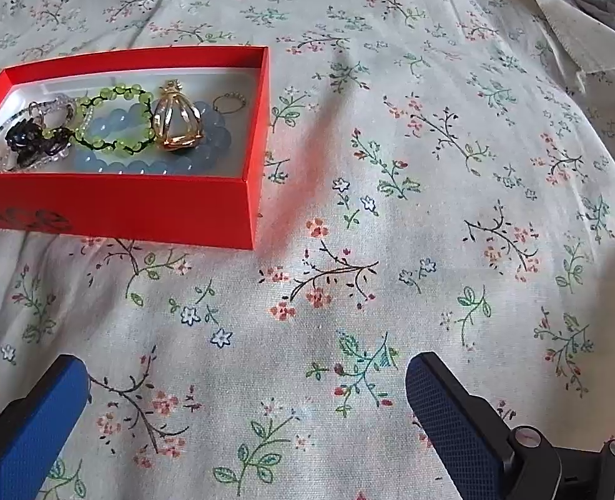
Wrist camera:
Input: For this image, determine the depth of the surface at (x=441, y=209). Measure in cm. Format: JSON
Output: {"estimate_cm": 21.8}
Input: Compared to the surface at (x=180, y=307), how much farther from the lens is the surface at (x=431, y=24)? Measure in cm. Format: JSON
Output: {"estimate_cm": 16.6}
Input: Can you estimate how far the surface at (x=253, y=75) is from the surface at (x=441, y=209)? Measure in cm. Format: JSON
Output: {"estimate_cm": 13.1}
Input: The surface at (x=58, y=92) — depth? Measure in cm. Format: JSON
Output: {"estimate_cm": 19.0}
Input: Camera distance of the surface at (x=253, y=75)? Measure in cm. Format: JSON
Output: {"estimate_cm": 18.9}
